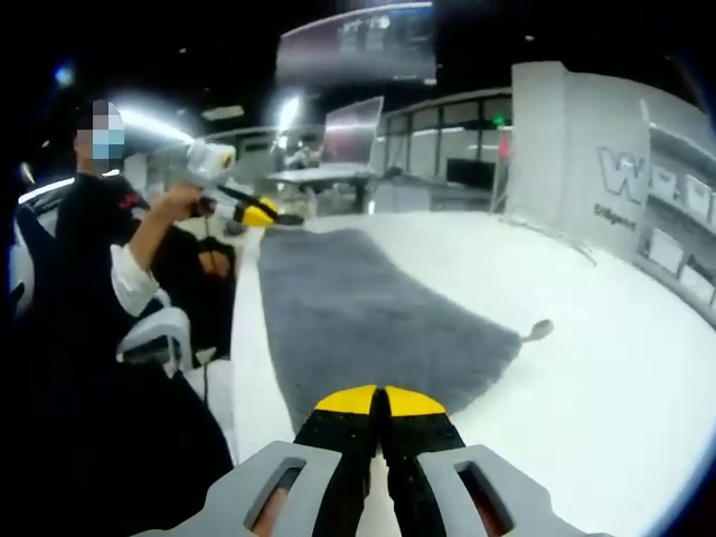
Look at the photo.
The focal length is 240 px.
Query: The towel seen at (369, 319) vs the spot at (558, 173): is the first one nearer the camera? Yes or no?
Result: Yes
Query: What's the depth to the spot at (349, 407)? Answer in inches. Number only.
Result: 3.4
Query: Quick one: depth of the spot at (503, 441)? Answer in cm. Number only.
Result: 11.3
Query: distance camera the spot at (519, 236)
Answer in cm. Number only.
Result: 63.0
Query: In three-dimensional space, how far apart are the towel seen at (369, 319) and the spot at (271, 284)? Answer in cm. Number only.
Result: 13.4
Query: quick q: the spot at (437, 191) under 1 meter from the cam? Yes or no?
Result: No
